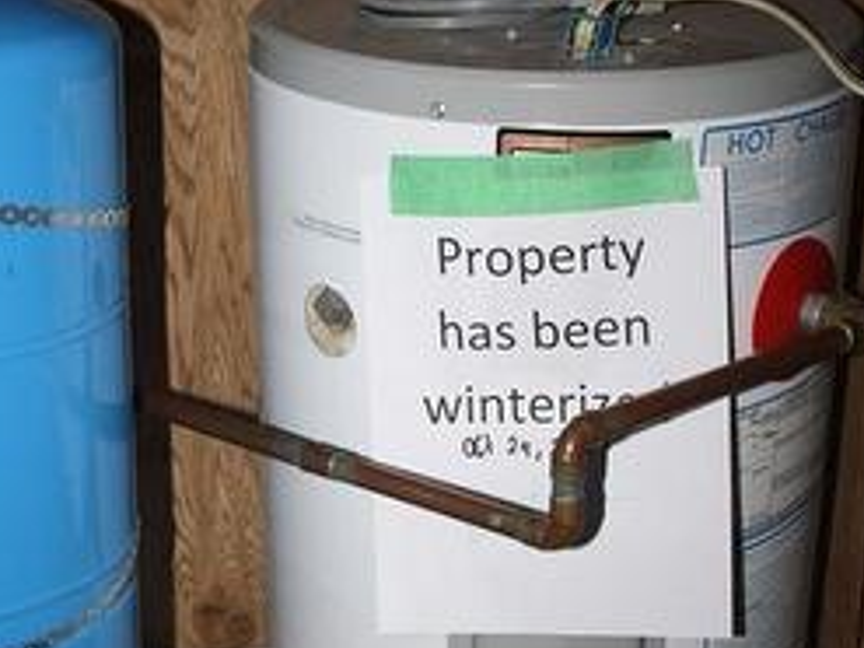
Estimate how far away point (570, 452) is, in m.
0.86
